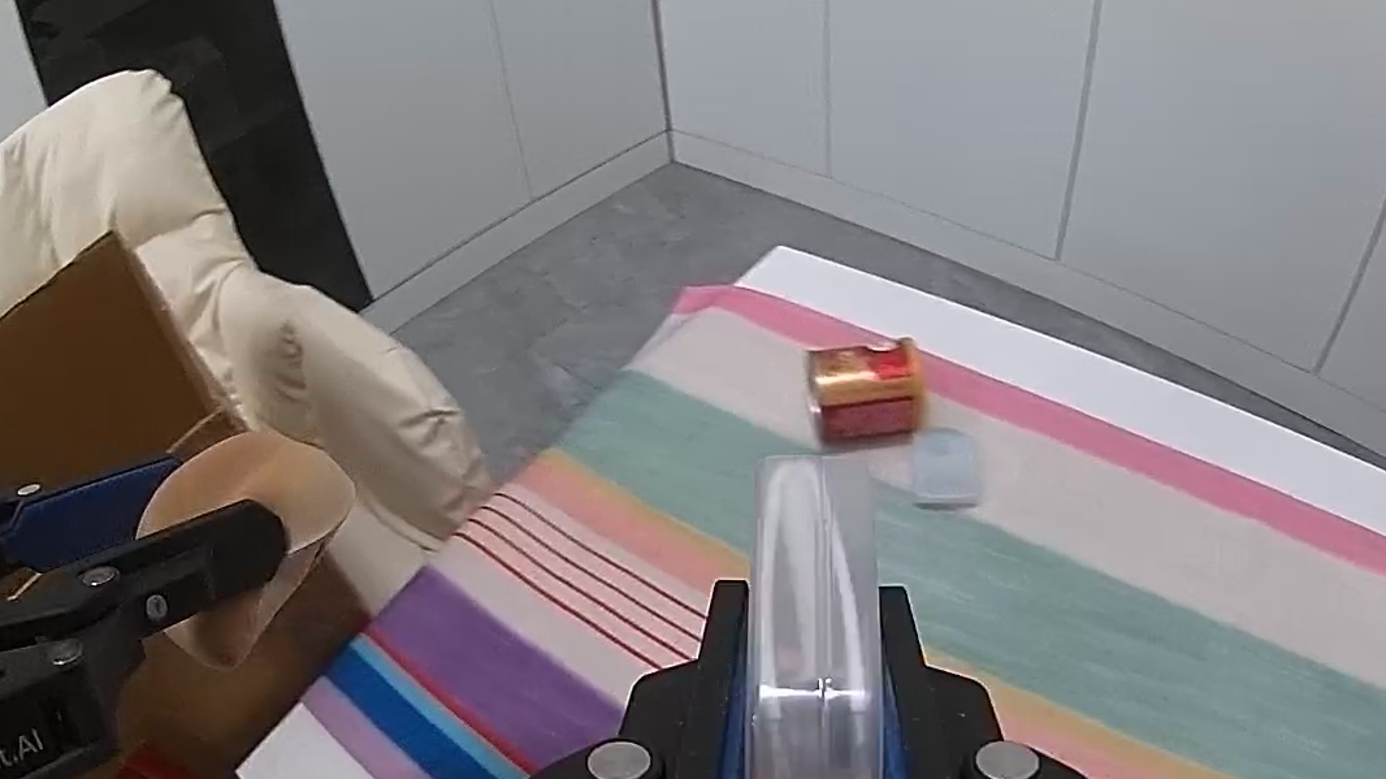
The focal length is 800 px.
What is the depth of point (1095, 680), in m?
0.359
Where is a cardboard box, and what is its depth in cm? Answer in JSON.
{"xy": [111, 366], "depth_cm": 41.0}
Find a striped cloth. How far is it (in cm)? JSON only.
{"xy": [1194, 636], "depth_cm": 37.1}
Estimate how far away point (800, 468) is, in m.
0.116
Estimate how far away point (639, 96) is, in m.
1.551
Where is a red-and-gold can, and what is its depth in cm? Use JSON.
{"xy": [861, 389], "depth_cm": 44.2}
